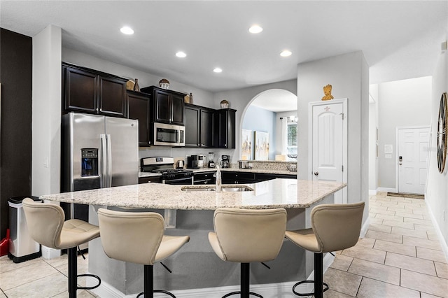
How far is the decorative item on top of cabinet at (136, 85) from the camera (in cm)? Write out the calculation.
Edges: (136, 78), (136, 91)
Real span ≈ 22.9 cm
Span in the image = 91 − 78 = 13 px
Focal length ≈ 260 px
Depth = focal length × real span / span in the image = 260 × 22.9 / 13 = 458.0 cm
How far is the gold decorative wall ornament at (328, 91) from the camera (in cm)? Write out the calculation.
Edges: (328, 84), (328, 100)
Real span ≈ 25.3 cm
Span in the image = 100 − 84 = 16 px
Depth = focal length × real span / span in the image = 260 × 25.3 / 16 = 411.1 cm
